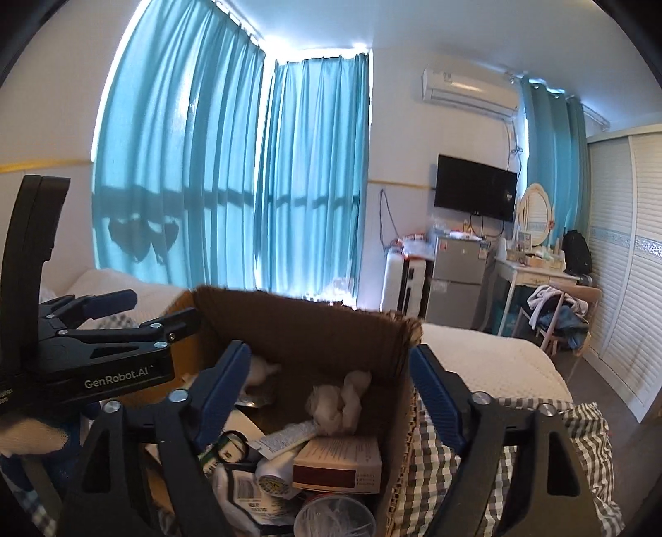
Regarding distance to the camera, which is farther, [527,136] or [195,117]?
[527,136]

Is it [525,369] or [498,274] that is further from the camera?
[498,274]

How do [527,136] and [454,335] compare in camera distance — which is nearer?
[454,335]

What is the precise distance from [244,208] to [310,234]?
24.14 inches

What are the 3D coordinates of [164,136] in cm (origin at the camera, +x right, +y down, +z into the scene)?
(-82.7, -69.5, 92.5)

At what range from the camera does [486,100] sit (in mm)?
1408

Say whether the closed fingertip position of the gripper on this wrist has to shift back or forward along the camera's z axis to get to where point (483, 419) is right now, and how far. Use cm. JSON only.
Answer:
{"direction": "back", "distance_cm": 6.9}

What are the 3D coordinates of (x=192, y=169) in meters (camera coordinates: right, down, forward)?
(-0.791, -0.613, 1.205)

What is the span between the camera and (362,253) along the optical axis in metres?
2.099

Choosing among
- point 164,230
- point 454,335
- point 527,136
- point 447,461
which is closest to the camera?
point 447,461

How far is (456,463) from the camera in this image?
0.221 metres

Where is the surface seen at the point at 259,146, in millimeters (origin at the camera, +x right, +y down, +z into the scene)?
(-624, -1136, 1948)

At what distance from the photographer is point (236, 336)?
311 mm

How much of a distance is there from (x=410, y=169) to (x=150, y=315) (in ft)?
6.416

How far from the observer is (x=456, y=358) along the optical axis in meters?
0.426

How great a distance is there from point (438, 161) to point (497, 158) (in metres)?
0.564

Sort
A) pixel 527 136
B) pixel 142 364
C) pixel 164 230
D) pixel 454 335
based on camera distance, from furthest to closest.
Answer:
pixel 527 136 > pixel 164 230 > pixel 454 335 > pixel 142 364

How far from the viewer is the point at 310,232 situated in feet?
7.269

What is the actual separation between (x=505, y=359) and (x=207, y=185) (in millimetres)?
1662

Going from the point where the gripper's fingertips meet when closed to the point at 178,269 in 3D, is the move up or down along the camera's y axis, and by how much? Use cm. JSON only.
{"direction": "up", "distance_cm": 7.8}

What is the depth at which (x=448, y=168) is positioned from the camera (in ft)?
5.578

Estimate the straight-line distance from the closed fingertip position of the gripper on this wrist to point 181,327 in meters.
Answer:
0.100

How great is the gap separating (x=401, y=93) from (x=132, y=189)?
2049mm

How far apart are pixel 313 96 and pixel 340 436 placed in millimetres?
2430

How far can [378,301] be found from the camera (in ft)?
7.100

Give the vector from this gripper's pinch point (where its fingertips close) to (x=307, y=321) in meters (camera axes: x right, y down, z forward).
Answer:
(-0.025, 0.007, 0.118)

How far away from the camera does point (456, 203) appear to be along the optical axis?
176.6cm
